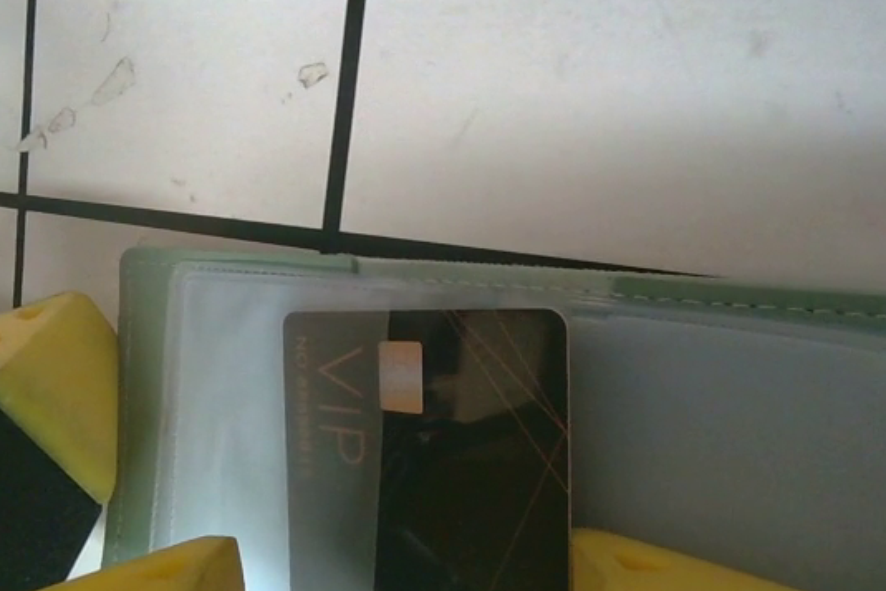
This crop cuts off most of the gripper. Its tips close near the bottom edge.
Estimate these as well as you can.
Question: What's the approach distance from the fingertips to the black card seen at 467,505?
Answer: 0.008 m.

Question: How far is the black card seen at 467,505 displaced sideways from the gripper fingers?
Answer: 0.011 m right.

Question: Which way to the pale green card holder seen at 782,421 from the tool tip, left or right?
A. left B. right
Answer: B

